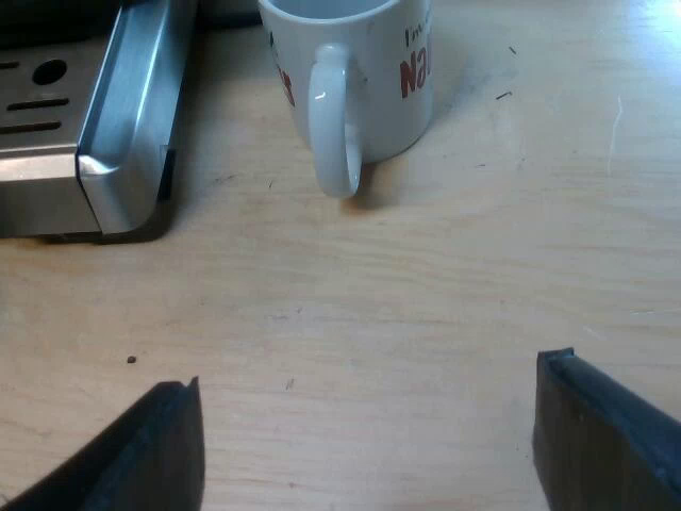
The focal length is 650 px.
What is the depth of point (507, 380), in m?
0.277
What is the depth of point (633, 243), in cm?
30.2
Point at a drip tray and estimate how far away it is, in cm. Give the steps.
Pixel: (88, 105)
Endpoints: (97, 36), (97, 231)
Size in pixels = 231 − 36 = 195 px
Real size ≈ 10.2 cm
Depth = focal length × real size / size in pixels = 650 × 10.2 / 195 = 34.0 cm
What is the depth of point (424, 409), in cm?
27.5
